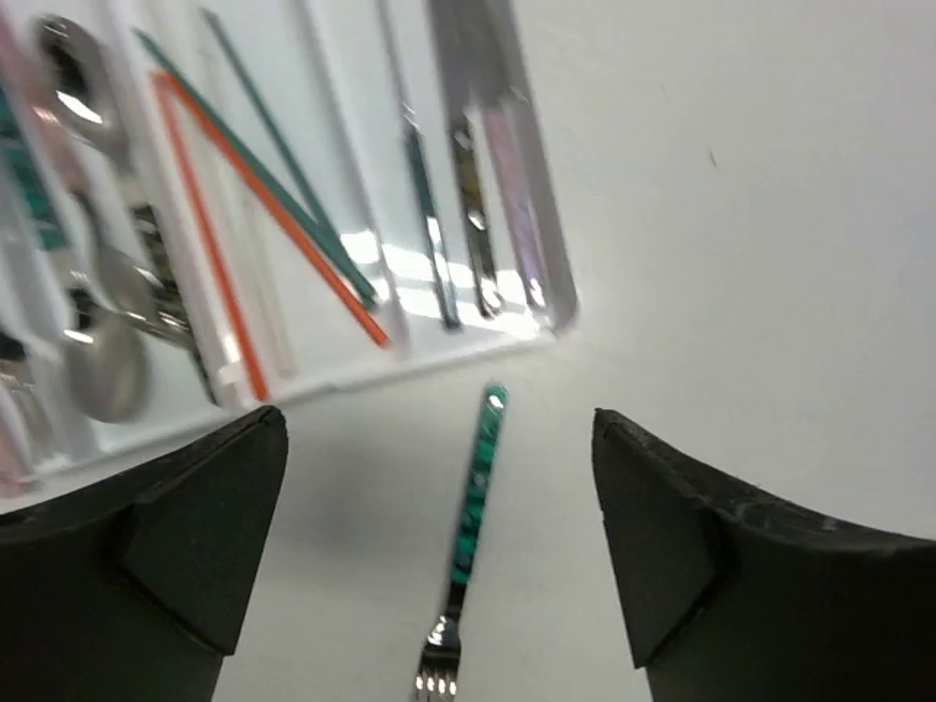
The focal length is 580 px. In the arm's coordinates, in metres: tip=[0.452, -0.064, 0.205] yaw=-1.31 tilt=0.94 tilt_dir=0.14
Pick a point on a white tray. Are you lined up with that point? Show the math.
White tray: at (424, 354)
Where the gripper would land if lowered vertically: (401, 399)
Error right in the image ≈ 0.013 m
Error up in the image ≈ 0.026 m
Image right, in the arm's axes = (cos(yaw), sin(yaw)) = (cos(-1.31), sin(-1.31)) = (0.258, -0.966)
Image up, in the arm's axes = (-sin(yaw), cos(yaw)) = (0.966, 0.258)
Move = error right × image right + error up × image up = 0.013 × (0.258, -0.966) + 0.026 × (0.966, 0.258) = (0.028, -0.006) m
Goal = tip + move = (0.452, -0.064) + (0.028, -0.006) = (0.480, -0.070) m
Length of the move = √(0.028² + (-0.006)²) = 0.029 m
Lined up (within 0.02 m)? 0.029 ≥ 0.02, so no
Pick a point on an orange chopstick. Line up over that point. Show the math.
Orange chopstick: at (287, 223)
Where the gripper would land if lowered vertically: (401, 399)
Error right in the image ≈ -0.065 m
Error up in the image ≈ 0.099 m
Image right, in the arm's axes = (cos(yaw), sin(yaw)) = (cos(-1.31), sin(-1.31)) = (0.258, -0.966)
Image up, in the arm's axes = (-sin(yaw), cos(yaw)) = (0.966, 0.258)
Move = error right × image right + error up × image up = -0.065 × (0.258, -0.966) + 0.099 × (0.966, 0.258) = (0.079, 0.088) m
Goal = tip + move = (0.452, -0.064) + (0.079, 0.088) = (0.531, 0.024) m
Length of the move = √(0.079² + 0.088²) = 0.118 m
Lined up before the move (within 0.02 m)? 0.118 ≥ 0.02, so no
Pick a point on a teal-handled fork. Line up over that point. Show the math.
Teal-handled fork: at (471, 534)
Where the gripper would land if lowered vertically: (401, 399)
Error right in the image ≈ 0.041 m
Error up in the image ≈ -0.079 m
Image right, in the arm's axes = (cos(yaw), sin(yaw)) = (cos(-1.31), sin(-1.31)) = (0.258, -0.966)
Image up, in the arm's axes = (-sin(yaw), cos(yaw)) = (0.966, 0.258)
Move = error right × image right + error up × image up = 0.041 × (0.258, -0.966) + (-0.079) × (0.966, 0.258) = (-0.066, -0.060) m
Goal = tip + move = (0.452, -0.064) + (-0.066, -0.060) = (0.386, -0.124) m
Length of the move = √((-0.066)² + (-0.060)²) = 0.089 m
Lined up before the move (within 0.02 m)? 0.089 ≥ 0.02, so no
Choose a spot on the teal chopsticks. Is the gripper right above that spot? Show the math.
Teal chopsticks: at (274, 186)
Where the gripper would land if lowered vertically: (401, 399)
Error right in the image ≈ -0.073 m
Error up in the image ≈ 0.120 m
Image right, in the arm's axes = (cos(yaw), sin(yaw)) = (cos(-1.31), sin(-1.31)) = (0.258, -0.966)
Image up, in the arm's axes = (-sin(yaw), cos(yaw)) = (0.966, 0.258)
Move = error right × image right + error up × image up = -0.073 × (0.258, -0.966) + 0.120 × (0.966, 0.258) = (0.097, 0.101) m
Goal = tip + move = (0.452, -0.064) + (0.097, 0.101) = (0.549, 0.037) m
Length of the move = √(0.097² + 0.101²) = 0.140 m
Lined up (within 0.02 m)? 0.140 ≥ 0.02, so no
